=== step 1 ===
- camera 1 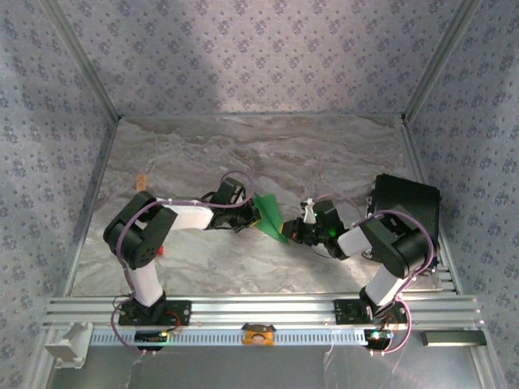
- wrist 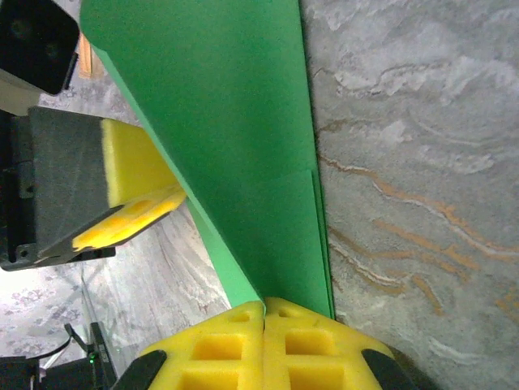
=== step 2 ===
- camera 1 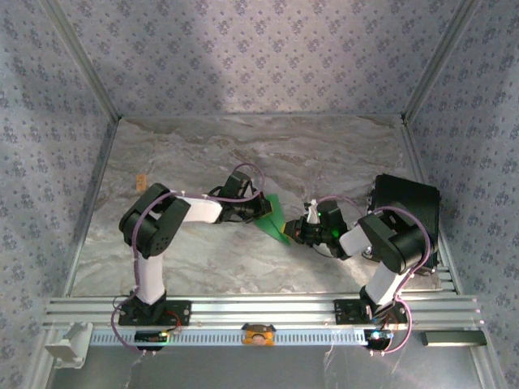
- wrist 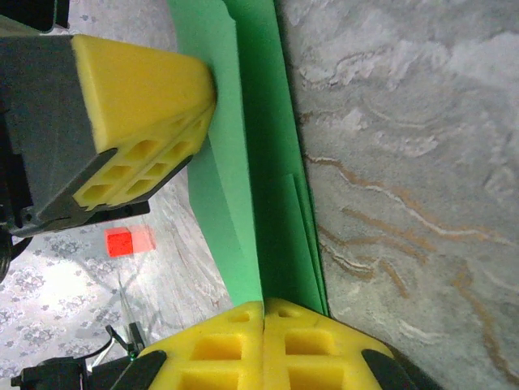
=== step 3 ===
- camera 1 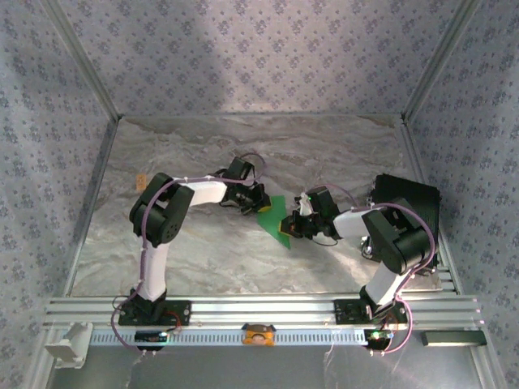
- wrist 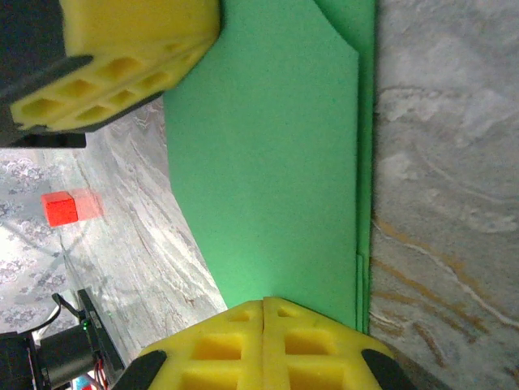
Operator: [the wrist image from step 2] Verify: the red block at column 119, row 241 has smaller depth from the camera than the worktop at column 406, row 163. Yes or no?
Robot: no
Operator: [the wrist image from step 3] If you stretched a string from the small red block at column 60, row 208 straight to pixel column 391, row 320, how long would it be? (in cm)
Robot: About 41.0 centimeters, straight-line.
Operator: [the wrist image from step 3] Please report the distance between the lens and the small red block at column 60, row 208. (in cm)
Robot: Estimated at 37.6 centimeters.
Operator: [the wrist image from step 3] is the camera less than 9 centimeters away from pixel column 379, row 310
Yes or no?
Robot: yes
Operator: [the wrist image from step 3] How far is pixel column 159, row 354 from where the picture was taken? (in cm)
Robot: Roughly 6.3 centimeters from the viewpoint.
